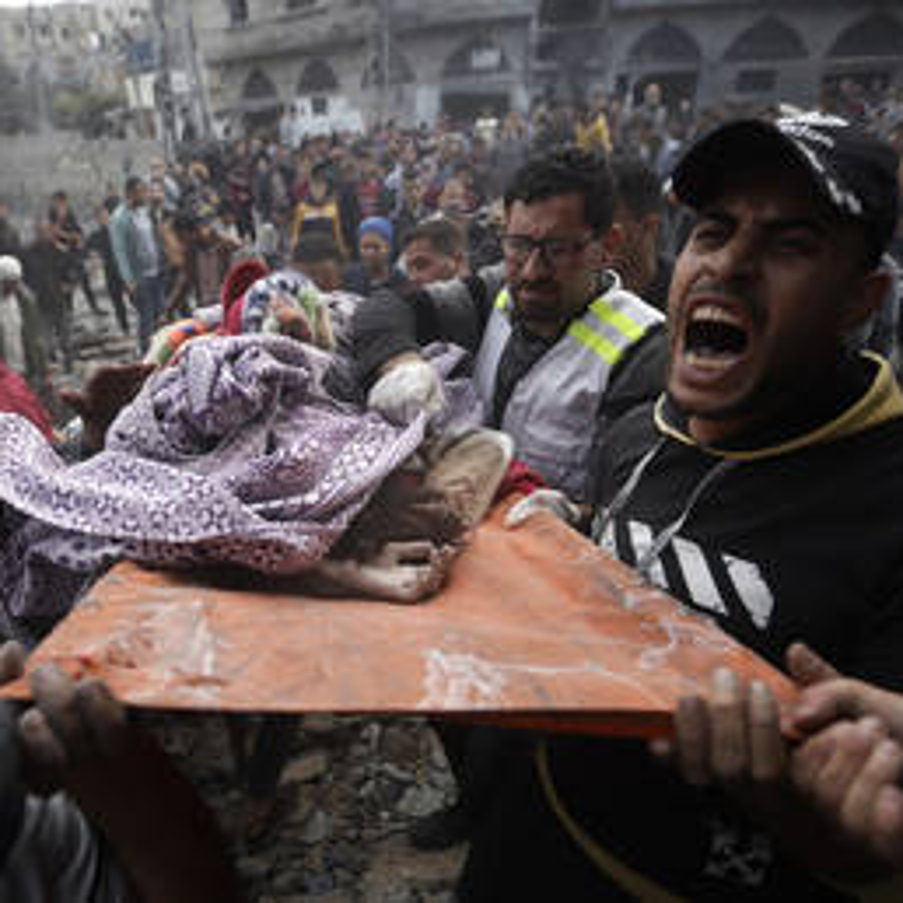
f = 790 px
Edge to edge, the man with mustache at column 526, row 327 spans 429 millimetres.
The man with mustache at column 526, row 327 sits 1170 millimetres from the camera.
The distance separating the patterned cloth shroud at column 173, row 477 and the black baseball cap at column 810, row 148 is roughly 607 millimetres.
